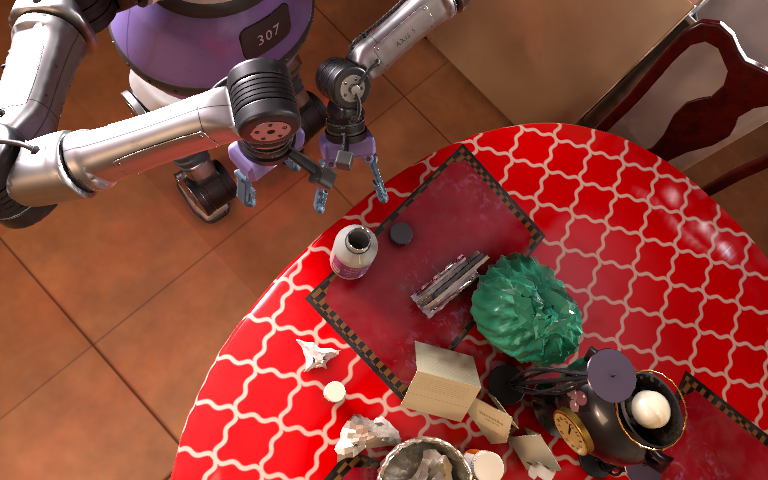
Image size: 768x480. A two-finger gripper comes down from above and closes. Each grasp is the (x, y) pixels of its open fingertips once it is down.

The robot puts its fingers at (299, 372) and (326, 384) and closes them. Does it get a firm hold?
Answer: No

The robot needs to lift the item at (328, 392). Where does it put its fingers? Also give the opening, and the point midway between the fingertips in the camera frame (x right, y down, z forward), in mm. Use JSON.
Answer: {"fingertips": [[330, 377], [336, 407]], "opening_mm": 55, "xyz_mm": [-92, 278, 1023]}

